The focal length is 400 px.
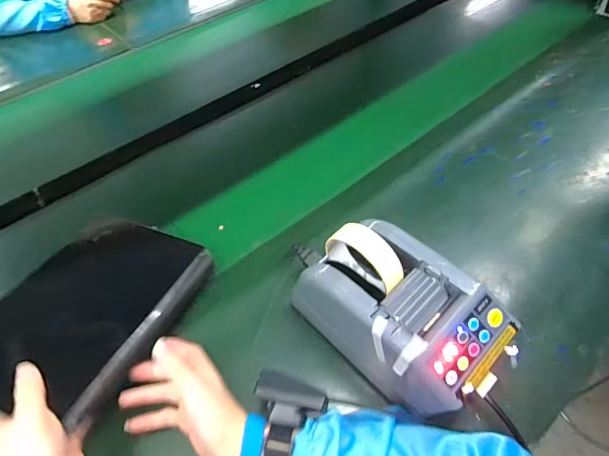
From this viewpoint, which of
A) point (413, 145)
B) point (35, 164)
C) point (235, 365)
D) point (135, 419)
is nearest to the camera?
point (135, 419)

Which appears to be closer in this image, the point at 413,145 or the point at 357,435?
the point at 357,435

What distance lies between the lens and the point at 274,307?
51.0 centimetres

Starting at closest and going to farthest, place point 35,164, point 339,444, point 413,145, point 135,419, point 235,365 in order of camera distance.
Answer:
point 339,444 < point 135,419 < point 235,365 < point 413,145 < point 35,164

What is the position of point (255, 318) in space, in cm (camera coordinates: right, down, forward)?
(-6.3, 11.5, 51.0)

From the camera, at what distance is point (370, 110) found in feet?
2.53

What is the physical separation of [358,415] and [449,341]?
122mm

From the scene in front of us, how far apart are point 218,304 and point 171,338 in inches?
3.16

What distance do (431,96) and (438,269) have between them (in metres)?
0.52

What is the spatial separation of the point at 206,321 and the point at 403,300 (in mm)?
259

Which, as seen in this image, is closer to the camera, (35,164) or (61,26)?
(35,164)

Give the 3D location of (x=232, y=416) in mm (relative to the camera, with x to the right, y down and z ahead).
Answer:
(-67, 175, 373)

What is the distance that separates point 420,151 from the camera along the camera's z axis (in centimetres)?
66.7

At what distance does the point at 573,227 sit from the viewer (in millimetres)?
757

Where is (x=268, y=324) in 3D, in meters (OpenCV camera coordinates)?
(-0.046, 0.122, 0.507)

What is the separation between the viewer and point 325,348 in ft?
1.62

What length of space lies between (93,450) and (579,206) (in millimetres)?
818

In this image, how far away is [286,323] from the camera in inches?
19.93

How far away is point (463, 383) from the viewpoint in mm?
343

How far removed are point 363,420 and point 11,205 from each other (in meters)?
0.61

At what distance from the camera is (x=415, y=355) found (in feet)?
1.14

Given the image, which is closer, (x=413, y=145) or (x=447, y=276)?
(x=447, y=276)

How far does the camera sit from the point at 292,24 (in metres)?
1.12
